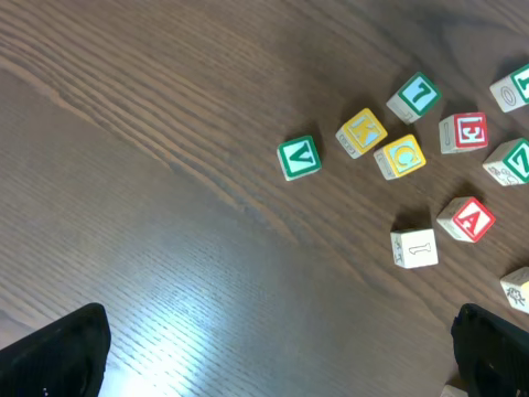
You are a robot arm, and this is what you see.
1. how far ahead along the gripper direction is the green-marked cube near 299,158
219 mm or so.
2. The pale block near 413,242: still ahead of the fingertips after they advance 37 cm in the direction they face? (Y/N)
N.
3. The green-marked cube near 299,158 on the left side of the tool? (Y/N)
N.
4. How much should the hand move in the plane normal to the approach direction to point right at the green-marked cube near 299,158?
Shift 18 mm to the right and 31 mm down.
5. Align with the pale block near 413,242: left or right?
My answer: right.
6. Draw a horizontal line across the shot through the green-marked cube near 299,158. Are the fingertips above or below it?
In the shot, the fingertips are below the green-marked cube near 299,158.
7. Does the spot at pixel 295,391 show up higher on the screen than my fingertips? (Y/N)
N.
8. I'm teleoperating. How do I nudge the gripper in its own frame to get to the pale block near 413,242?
Measured from the fingertips in the gripper frame, the pale block near 413,242 lies 116 mm to the right, 95 mm down and 188 mm forward.
